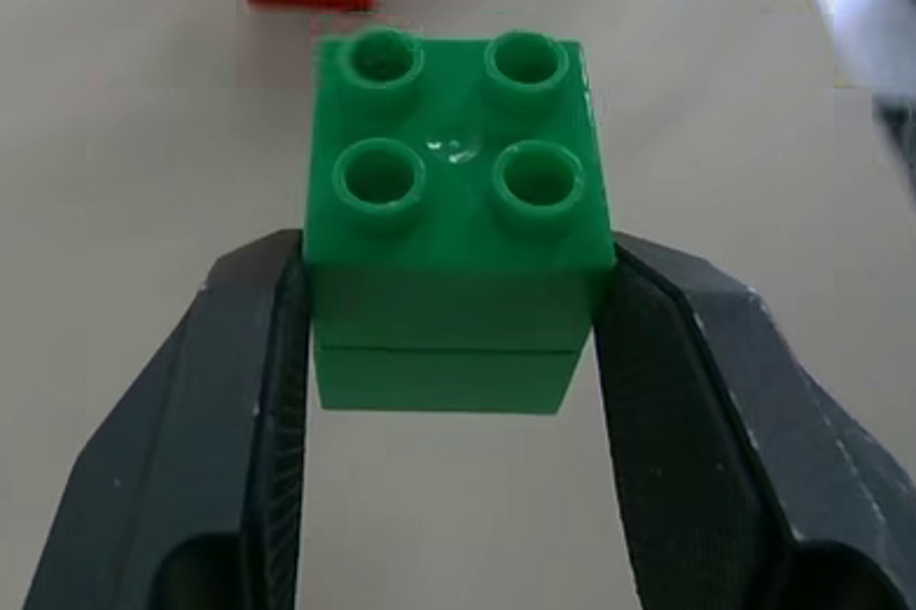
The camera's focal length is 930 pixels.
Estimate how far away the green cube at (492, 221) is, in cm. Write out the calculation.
True span ~ 3.0 cm
Edges: (307, 218), (608, 224)
Span in the image = sqrt((608 - 307)**2 + (224 - 218)**2) = 301 px
Distance = focal length * true span / span in the image = 930 * 3.0 / 301 = 9.3 cm
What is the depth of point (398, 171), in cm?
9.5
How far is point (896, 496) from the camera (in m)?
0.062
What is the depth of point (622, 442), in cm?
8.9
